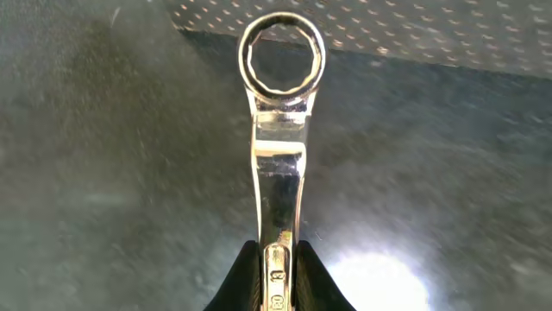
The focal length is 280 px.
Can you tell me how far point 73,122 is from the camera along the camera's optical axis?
354 mm

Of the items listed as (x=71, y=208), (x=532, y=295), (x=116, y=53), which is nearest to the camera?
(x=532, y=295)

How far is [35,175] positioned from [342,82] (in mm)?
395

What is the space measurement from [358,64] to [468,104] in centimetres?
13.3

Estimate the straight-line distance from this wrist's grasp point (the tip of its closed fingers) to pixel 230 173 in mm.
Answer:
234

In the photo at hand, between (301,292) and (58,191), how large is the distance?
380mm

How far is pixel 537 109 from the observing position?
0.308m

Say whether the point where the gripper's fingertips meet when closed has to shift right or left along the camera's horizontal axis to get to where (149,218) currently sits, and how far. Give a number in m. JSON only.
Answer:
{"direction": "left", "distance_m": 0.140}

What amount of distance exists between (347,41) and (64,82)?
366 mm

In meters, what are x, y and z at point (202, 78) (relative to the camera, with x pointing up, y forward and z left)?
(0.098, 0.351, 0.085)

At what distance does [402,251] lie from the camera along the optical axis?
0.966 feet

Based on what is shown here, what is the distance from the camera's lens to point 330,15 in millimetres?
290

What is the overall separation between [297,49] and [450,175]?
0.229m

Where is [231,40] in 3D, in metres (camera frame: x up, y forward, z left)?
(0.148, 0.357, 0.049)

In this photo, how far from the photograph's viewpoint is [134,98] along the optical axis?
0.353 meters

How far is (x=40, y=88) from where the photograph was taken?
0.368m

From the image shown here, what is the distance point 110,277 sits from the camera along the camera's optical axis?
0.313m

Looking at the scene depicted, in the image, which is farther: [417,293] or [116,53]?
[116,53]

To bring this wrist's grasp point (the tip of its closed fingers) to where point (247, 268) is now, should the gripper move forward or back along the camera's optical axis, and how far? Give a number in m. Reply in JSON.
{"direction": "back", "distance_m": 0.018}

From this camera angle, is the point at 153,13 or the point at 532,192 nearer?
the point at 532,192

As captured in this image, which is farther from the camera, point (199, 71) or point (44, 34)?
point (44, 34)

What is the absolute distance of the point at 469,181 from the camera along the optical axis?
30.1cm

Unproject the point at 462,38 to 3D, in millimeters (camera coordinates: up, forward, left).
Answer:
(120, 282, -196)

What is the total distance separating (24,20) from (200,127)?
30.9 centimetres

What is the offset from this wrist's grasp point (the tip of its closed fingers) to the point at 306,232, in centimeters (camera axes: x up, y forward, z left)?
(-4.8, 21.0, -4.0)

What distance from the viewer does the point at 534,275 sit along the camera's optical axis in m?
0.280

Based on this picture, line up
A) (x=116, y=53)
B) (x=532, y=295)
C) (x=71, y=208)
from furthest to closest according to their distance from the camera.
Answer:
(x=116, y=53)
(x=71, y=208)
(x=532, y=295)
